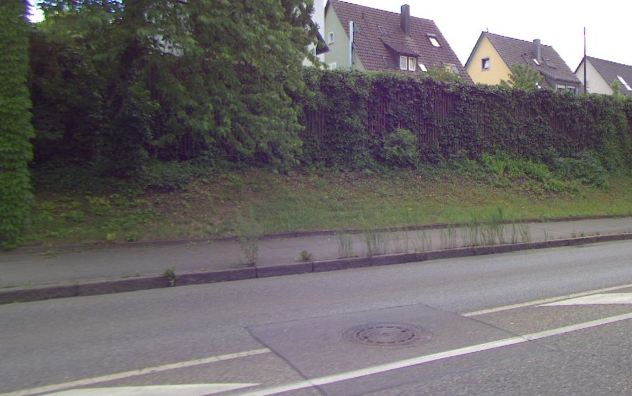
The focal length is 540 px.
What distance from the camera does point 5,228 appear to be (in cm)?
920

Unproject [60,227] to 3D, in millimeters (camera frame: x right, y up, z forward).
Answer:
(-4308, -455, 9911)

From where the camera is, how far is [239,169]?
560 inches

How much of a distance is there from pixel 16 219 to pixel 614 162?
20.6 meters

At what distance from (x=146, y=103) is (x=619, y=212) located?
13.4 meters

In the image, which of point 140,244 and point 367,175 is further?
point 367,175

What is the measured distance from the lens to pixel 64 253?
8785 mm

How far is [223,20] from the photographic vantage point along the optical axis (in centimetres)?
996

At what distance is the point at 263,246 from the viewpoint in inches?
373

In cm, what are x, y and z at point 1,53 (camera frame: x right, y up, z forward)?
(-495, 222, 915)

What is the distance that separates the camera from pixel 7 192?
920 centimetres

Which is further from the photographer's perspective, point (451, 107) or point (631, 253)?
point (451, 107)

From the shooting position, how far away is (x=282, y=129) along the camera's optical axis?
12977 millimetres

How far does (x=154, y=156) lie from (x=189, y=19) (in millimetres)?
4768

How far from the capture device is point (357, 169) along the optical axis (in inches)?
607

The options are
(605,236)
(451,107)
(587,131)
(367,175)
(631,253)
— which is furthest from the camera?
(587,131)

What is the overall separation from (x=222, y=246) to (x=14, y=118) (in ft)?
12.4

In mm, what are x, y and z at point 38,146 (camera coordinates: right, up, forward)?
(-5654, 1050, 11915)

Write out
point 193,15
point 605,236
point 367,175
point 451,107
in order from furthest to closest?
point 451,107
point 367,175
point 605,236
point 193,15

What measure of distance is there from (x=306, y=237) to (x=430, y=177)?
670cm

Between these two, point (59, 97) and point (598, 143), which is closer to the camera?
point (59, 97)

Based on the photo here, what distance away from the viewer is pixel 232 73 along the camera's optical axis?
1105 cm

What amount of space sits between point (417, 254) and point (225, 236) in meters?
3.61
